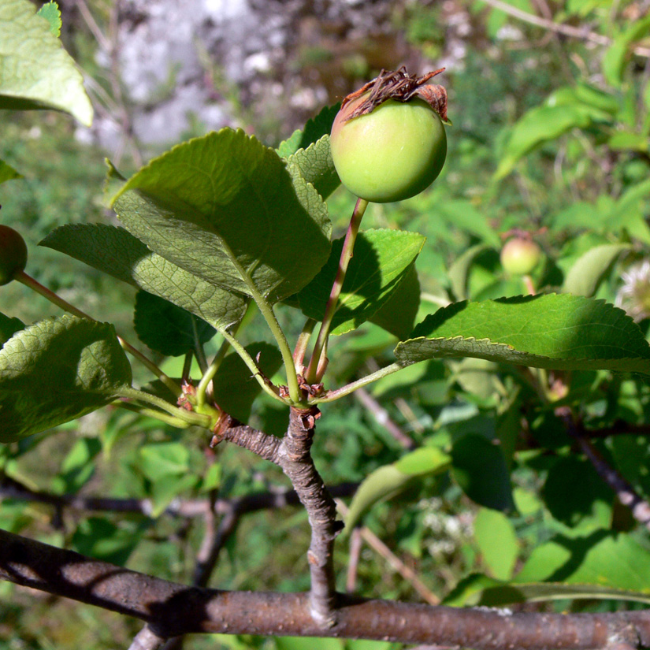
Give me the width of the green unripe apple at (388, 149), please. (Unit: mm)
Close to 21 mm.
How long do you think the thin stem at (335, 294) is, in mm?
close to 40 mm
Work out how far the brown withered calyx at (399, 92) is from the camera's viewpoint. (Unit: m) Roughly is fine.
Maybe 0.15 m.
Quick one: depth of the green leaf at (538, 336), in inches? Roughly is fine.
Looks like 6 in.
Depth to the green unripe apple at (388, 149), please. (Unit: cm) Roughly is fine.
About 15 cm from the camera.
